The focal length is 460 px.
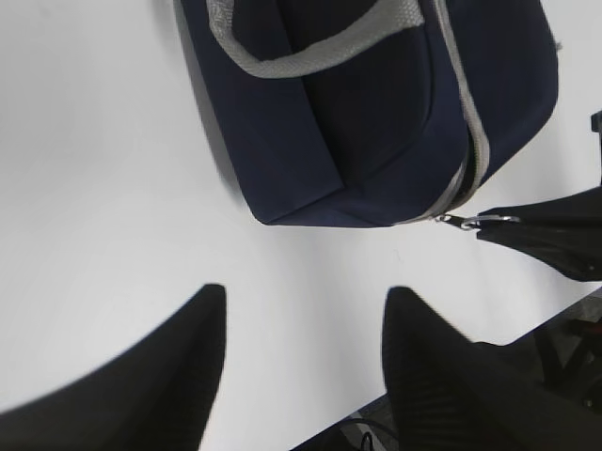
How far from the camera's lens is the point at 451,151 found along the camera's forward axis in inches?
8.57

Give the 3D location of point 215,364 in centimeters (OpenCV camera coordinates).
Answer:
(-2.0, 3.6, 10.8)

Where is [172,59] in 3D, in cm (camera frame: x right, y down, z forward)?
(-10.6, -12.4, 38.4)

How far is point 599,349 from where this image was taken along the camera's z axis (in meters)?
1.25

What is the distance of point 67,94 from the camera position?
35.0cm

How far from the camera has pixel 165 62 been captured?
381mm

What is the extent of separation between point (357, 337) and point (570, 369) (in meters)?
1.17

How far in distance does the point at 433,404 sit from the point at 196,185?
33.1cm

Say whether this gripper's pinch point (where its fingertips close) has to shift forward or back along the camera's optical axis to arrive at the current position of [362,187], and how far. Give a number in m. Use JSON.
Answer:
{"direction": "forward", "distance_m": 0.132}

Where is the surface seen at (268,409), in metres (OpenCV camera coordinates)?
(-0.029, 0.176, 0.410)

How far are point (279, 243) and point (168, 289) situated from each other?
10.4 centimetres

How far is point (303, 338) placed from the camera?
0.43 m

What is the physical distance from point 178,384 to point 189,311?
0.078 feet

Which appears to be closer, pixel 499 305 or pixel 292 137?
pixel 292 137

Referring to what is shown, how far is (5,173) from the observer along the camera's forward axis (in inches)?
13.09

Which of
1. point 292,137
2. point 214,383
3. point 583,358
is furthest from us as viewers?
point 583,358

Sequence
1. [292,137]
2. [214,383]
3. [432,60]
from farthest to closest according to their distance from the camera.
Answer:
[292,137]
[432,60]
[214,383]

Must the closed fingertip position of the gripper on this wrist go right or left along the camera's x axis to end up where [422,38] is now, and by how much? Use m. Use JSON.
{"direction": "right", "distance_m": 0.049}

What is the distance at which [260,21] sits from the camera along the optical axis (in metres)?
0.27

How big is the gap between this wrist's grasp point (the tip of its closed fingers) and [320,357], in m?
0.33

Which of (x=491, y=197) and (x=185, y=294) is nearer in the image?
(x=185, y=294)

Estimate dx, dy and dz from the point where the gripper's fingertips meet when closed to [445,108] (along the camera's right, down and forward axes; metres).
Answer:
(0.062, -0.077, 0.086)

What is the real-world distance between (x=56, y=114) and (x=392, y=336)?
12.93 inches

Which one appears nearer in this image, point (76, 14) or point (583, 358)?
point (76, 14)

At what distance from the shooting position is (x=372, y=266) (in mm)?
463

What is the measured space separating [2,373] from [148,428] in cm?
33.9

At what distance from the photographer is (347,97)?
23.7 centimetres
